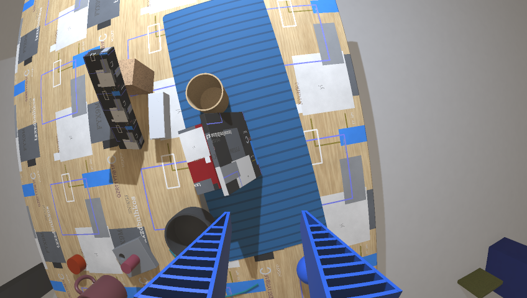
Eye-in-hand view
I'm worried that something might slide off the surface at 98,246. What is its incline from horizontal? 0 degrees
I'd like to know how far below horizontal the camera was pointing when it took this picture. 88 degrees
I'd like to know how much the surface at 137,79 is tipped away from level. 90 degrees
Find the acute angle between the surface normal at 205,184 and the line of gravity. 0 degrees
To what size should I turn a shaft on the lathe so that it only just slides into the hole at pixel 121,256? 16 mm
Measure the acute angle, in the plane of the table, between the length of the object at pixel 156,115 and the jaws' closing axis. 87 degrees
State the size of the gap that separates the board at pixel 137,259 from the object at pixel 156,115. 213 mm
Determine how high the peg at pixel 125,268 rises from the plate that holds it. 47 mm
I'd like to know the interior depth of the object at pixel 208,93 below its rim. 92 mm
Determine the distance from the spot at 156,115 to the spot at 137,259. 305 mm
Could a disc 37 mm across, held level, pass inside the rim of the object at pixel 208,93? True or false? true
